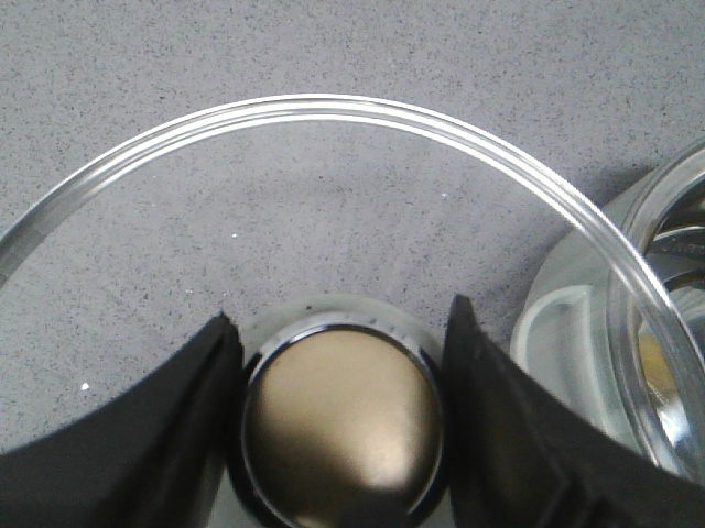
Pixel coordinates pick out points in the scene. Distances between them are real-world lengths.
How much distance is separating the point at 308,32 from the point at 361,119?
310mm

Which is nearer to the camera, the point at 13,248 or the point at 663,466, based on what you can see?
the point at 13,248

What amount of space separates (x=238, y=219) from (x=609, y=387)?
10.37 inches

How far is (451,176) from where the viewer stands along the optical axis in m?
0.409

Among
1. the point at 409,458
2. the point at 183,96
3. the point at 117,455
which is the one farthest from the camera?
the point at 183,96

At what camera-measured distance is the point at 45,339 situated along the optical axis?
35.6 cm

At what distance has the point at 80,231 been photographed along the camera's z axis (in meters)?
0.386

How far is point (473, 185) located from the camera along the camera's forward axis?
40.6 cm

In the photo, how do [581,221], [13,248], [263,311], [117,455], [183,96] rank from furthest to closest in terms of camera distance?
1. [183,96]
2. [263,311]
3. [581,221]
4. [13,248]
5. [117,455]

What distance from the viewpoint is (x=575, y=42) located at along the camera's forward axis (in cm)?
45.8

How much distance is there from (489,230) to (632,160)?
12.8 cm

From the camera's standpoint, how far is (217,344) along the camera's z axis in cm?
10.3

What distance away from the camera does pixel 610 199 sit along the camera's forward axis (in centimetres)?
40.0

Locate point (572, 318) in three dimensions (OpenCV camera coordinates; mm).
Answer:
(100, 36, 248)

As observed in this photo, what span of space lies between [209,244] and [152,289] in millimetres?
49

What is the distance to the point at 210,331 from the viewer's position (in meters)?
0.107

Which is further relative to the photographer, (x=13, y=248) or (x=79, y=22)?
(x=79, y=22)

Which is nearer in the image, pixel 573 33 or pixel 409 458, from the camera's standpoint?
pixel 409 458

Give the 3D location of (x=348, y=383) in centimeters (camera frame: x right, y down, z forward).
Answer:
(-0.1, 2.8, 10.5)

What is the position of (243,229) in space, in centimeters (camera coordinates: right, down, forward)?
(-7.9, -0.7, 38.9)

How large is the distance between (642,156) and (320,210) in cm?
25.0

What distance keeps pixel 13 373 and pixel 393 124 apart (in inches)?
12.08

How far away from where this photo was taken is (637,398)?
21.4 centimetres
